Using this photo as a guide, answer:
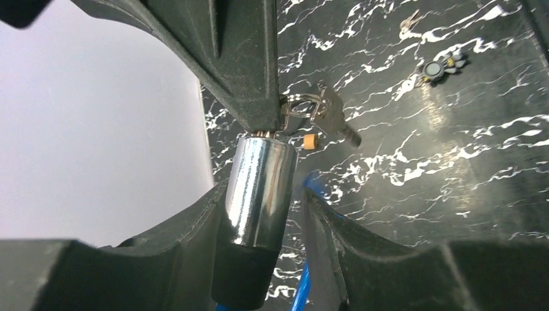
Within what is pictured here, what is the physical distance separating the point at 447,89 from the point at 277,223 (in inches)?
16.05

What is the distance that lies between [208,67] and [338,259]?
84mm

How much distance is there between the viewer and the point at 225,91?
0.109 meters

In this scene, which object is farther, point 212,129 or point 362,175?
point 212,129

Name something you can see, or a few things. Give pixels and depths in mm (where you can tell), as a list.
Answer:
- spare key (336, 120)
- ring (303, 103)
- chrome lock (259, 162): 104 mm

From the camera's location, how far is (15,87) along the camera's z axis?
56.2cm

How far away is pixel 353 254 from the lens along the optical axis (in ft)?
0.206

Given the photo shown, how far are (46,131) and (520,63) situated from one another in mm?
815

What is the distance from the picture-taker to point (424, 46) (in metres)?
0.422

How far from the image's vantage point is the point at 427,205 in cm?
41.4

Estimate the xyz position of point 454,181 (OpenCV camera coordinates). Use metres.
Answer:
(0.260, 0.033, 0.390)

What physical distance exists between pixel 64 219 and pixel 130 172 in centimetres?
16.7

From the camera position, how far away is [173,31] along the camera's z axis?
109mm

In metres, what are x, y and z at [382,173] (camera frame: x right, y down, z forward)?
(0.187, 0.025, 0.462)

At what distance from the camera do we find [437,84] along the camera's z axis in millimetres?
408

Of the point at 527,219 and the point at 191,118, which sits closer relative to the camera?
the point at 527,219

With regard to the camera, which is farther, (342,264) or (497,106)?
(497,106)

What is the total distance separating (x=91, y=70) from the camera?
67.8 cm
